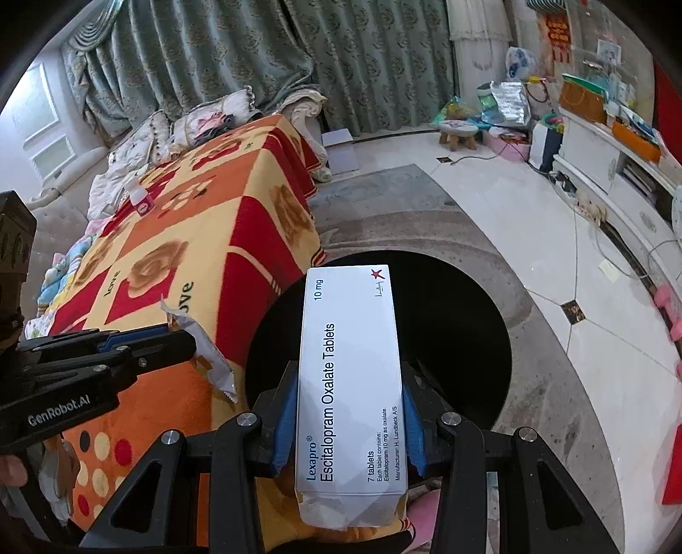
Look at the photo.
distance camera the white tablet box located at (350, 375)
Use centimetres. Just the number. 10.5
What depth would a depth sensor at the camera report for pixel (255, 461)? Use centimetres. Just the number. 6.4
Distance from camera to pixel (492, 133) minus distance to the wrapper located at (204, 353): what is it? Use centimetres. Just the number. 107.4
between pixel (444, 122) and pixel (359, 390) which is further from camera pixel (444, 122)
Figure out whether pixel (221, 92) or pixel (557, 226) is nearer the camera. pixel (557, 226)
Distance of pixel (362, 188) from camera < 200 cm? yes
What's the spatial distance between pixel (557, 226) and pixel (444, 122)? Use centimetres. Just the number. 102.6
